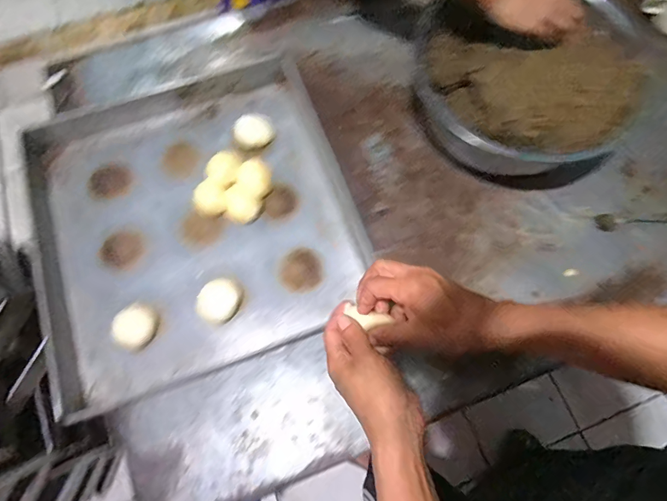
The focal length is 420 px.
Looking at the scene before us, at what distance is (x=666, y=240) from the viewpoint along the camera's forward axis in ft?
2.211

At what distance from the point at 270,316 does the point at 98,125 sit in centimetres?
43.8

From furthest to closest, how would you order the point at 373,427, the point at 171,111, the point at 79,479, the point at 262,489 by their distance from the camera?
the point at 79,479
the point at 171,111
the point at 262,489
the point at 373,427

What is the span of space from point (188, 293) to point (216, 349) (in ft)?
0.324

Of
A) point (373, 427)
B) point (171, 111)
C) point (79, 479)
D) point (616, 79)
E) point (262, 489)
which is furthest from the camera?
point (79, 479)

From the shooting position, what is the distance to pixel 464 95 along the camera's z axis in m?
0.681

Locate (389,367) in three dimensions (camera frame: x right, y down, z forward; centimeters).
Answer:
(5.4, 11.1, 40.4)

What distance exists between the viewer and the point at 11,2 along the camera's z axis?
178.2 centimetres

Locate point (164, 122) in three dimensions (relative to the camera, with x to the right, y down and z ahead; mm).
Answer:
(-298, -225, 743)

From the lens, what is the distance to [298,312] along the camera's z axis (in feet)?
2.082

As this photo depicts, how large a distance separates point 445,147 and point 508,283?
0.244 metres

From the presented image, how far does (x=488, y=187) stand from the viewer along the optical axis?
69.4cm

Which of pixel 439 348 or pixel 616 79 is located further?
pixel 616 79

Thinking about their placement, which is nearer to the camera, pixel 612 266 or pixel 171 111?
pixel 612 266

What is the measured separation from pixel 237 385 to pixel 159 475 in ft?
0.505

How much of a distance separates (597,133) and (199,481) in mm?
770

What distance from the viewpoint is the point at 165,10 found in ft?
5.918

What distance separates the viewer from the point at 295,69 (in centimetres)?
71.0

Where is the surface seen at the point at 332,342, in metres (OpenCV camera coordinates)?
(-0.001, 0.097, 0.446)

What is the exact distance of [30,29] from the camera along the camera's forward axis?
5.826 feet

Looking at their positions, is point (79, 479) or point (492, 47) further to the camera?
point (79, 479)

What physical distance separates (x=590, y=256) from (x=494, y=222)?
5.98 inches

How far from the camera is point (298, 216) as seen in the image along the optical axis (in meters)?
0.681
